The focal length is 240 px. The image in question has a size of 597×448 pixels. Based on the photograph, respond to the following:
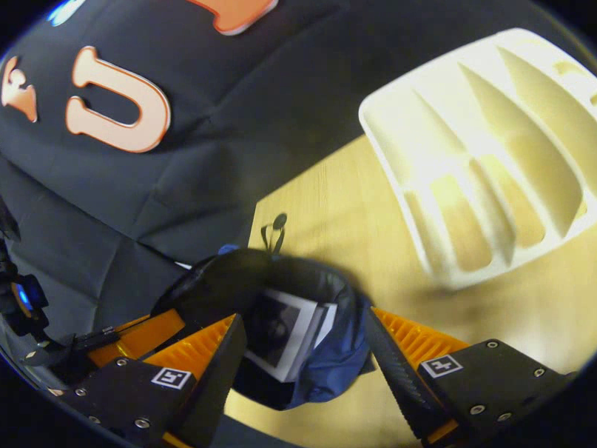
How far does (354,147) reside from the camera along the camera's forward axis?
1.721 feet

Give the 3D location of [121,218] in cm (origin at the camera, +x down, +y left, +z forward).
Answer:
(-1.1, 58.9, 62.6)

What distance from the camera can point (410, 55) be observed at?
0.274m

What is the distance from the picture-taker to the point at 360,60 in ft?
0.981

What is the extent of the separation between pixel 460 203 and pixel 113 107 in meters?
0.677

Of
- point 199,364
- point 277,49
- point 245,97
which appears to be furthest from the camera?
point 245,97

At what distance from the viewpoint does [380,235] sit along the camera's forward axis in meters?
0.369

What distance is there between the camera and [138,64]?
251 mm

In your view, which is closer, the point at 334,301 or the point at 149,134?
the point at 334,301

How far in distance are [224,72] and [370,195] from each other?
371mm

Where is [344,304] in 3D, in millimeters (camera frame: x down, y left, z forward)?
(130, -65, 312)

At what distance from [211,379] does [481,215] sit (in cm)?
33.8

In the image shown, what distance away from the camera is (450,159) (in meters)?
0.297

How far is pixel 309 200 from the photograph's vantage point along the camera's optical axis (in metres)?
0.561

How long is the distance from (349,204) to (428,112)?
25.6 centimetres

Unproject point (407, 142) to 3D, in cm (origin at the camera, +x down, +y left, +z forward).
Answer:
(-13.0, -15.8, 29.2)

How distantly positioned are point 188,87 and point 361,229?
1.435 feet

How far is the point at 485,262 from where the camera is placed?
22.0cm

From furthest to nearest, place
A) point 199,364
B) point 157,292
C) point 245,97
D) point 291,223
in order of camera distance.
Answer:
1. point 157,292
2. point 291,223
3. point 245,97
4. point 199,364

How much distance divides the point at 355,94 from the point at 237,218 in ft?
1.834

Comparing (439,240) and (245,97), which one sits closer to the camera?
(439,240)

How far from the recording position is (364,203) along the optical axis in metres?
0.429

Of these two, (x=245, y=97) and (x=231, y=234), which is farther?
(x=231, y=234)
